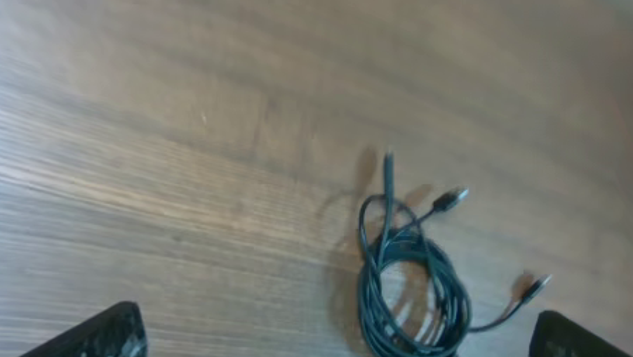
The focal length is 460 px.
> If I'm looking through this camera, how far away is point 272,11?
A: 33 cm
B: 137 cm
C: 67 cm
A
> Which one is less deep in the scene, point 296,174 or point 458,61?
A: point 458,61
B: point 296,174
B
> Let me know the depth of point 605,218.
A: 104 cm
B: 47 cm
B
> From where this photo was taken, how far away is point 372,333?
A: 149 cm
B: 31 cm
C: 14 cm
D: 68 cm
B
> how far is it point 605,218 to point 296,174
A: 57 cm
B: 88 cm
C: 36 cm
C
> What's the spatial distance between point 372,333 and point 121,297?
A: 16 cm
B: 4 cm
C: 8 cm
D: 2 cm
A
> Is point 91,287 at less than 11 cm from the camera?
A: No
B: Yes
A
> From where this photo was taken, how far away is point 121,297?
A: 94 cm
B: 26 cm
C: 49 cm
B
